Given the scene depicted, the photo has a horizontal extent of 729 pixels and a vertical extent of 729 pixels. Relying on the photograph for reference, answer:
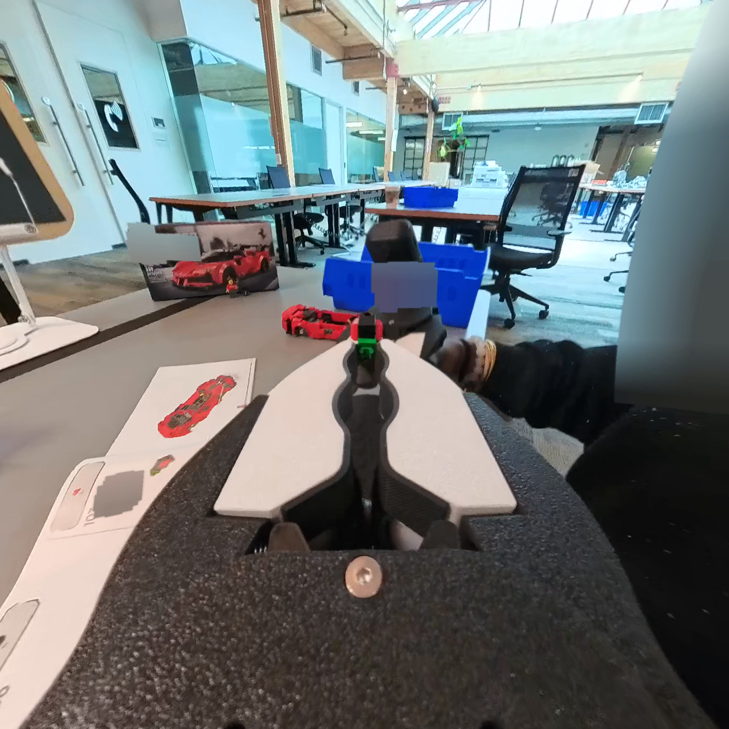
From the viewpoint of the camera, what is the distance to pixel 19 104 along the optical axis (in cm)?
318.3

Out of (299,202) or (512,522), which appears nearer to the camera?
(512,522)

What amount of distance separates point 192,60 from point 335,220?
3008mm

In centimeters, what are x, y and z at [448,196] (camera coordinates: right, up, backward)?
(51.1, 101.9, -185.9)

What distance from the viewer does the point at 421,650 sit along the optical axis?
0.04 metres

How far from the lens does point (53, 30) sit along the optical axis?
10.766 feet

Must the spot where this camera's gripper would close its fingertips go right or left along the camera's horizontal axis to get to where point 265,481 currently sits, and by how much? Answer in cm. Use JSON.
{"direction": "left", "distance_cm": 2.2}

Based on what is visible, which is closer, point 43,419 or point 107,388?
point 43,419

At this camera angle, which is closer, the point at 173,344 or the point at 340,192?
the point at 173,344

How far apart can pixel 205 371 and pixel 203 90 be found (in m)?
6.08

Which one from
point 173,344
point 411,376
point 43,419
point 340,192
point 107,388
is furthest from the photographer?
point 340,192

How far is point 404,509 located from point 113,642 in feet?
0.18

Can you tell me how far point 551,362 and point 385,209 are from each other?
1.68 meters

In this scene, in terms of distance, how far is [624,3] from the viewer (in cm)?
445.3

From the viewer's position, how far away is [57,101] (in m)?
3.43

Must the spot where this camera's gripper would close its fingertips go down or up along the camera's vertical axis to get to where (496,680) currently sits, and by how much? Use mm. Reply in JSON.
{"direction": "down", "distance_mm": 50}

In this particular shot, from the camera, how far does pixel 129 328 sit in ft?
1.74

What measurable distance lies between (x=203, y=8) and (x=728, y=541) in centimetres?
660.5

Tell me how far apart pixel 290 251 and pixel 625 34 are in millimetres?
5834

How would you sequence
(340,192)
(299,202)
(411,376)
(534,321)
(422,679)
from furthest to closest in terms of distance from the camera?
1. (340,192)
2. (299,202)
3. (534,321)
4. (411,376)
5. (422,679)

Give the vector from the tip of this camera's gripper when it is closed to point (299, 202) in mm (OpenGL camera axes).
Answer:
(-645, 1596, -2887)

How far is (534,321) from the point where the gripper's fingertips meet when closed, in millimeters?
2542

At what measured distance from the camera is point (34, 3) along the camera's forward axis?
3.12 m

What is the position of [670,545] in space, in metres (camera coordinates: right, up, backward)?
(0.134, -0.080, -0.134)

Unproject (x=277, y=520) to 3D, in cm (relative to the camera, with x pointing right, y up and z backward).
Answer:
(-1.8, -3.2, -6.2)

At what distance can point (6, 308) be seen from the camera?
1.50 m

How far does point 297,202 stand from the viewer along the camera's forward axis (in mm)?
3012
